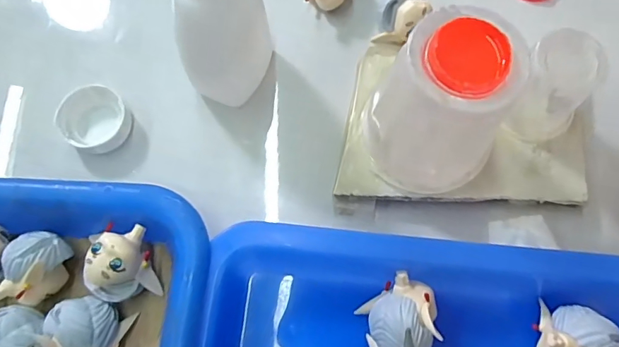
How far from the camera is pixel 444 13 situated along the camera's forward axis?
14.9 cm

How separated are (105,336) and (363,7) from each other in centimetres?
19.2

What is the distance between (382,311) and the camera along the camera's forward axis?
0.165 metres

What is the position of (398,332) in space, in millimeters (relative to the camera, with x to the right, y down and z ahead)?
(31, 56, 158)

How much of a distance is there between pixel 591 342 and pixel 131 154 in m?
0.198

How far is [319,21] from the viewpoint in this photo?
0.754 feet

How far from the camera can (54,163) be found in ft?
0.666

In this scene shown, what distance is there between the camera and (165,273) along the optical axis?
0.599 feet

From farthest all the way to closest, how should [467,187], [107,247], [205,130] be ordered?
1. [205,130]
2. [467,187]
3. [107,247]

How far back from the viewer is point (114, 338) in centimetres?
17.1

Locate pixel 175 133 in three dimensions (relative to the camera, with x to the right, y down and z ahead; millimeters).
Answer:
(-63, -19, 210)

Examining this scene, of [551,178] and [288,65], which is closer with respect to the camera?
[551,178]

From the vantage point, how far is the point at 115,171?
7.94 inches

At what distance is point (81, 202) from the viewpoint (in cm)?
17.2

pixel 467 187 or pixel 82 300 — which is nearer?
pixel 82 300

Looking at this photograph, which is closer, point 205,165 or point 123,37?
point 205,165

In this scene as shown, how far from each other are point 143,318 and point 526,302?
0.154 meters

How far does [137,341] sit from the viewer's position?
178 mm

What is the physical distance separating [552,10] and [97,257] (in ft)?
0.799

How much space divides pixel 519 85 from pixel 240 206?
0.118m

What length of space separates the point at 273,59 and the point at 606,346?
0.596ft

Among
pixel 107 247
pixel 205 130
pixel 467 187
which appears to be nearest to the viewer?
pixel 107 247

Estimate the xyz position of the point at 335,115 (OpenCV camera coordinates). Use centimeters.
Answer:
(1.2, -2.8, 21.3)
